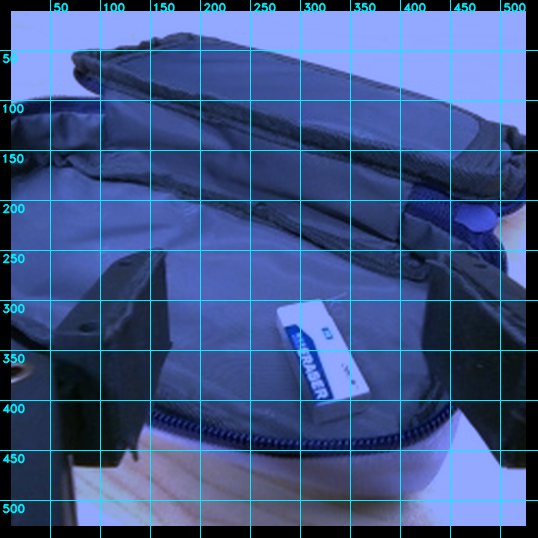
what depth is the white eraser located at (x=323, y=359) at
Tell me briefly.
Looking through the camera, the white eraser located at (x=323, y=359) is about 6.4 in away.

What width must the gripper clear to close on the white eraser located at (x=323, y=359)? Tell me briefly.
The width of the white eraser located at (x=323, y=359) is 0.7 in.

